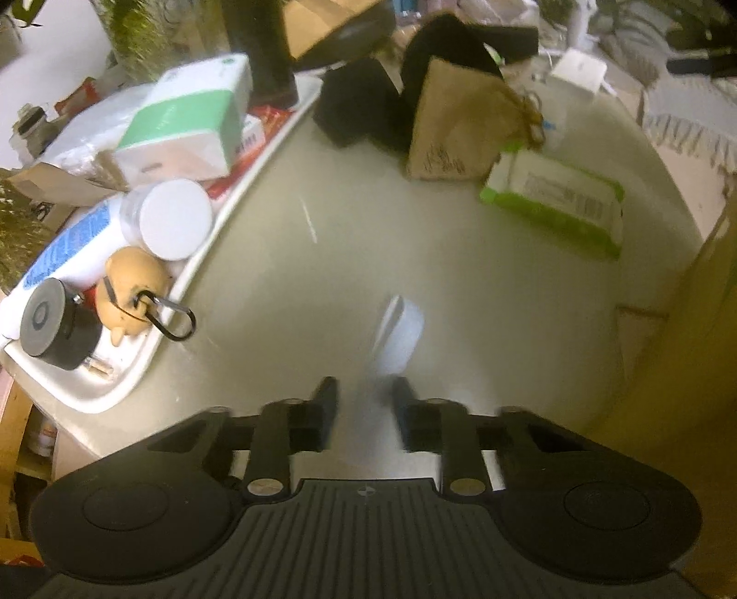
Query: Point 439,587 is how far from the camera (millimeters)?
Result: 35 millimetres
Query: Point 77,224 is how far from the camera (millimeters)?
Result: 203 millimetres
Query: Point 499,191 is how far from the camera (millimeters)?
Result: 226 millimetres
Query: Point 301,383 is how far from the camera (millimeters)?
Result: 177 millimetres
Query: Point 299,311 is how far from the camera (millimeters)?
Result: 199 millimetres
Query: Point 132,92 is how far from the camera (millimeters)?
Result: 248 millimetres
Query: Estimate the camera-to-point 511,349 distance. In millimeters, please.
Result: 181 millimetres
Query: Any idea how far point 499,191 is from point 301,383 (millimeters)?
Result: 189 millimetres
